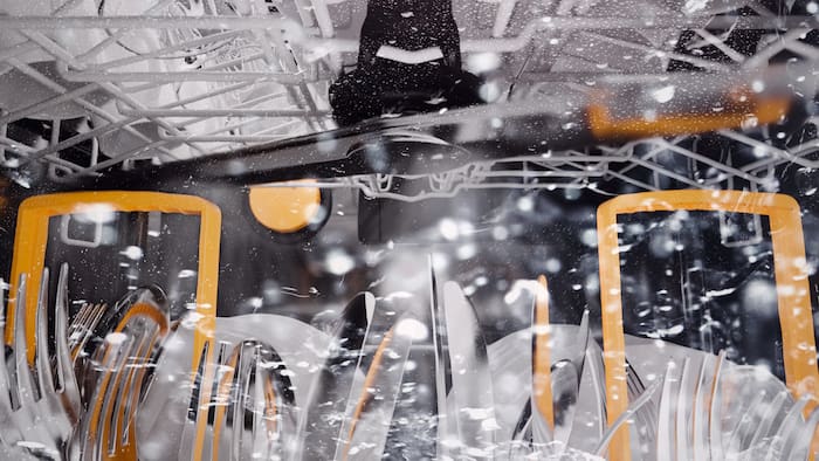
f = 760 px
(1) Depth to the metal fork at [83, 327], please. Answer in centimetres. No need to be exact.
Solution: 36
